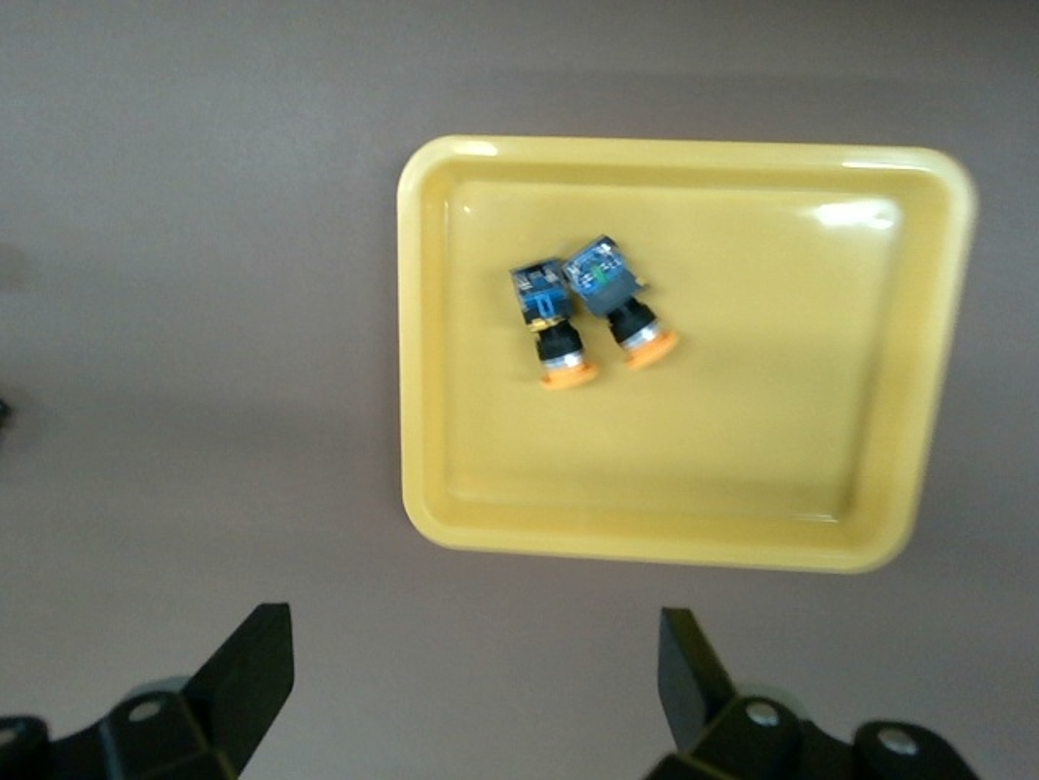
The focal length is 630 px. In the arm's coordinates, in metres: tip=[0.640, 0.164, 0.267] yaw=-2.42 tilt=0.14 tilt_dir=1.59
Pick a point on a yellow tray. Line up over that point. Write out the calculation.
Yellow tray: pixel (650, 545)
Where the gripper would land: (539, 393)
Offset right in the image ≈ 0.076 m
Offset up in the image ≈ -0.100 m
Image right, in the arm's axes = (cos(yaw), sin(yaw)) = (cos(-2.42), sin(-2.42)) = (-0.751, -0.661)
Image up, in the arm's axes = (-sin(yaw), cos(yaw)) = (0.661, -0.751)
Move = offset right × image right + offset up × image up = 0.076 × (-0.751, -0.661) + (-0.100) × (0.661, -0.751) = (-0.123, 0.025) m
Target = tip + move = (0.640, 0.164) + (-0.123, 0.025) = (0.517, 0.189) m
Length of the move = √((-0.123)² + 0.025²) = 0.126 m
Lined up before moving (within 0.02 m)? 0.126 ≥ 0.02, so no
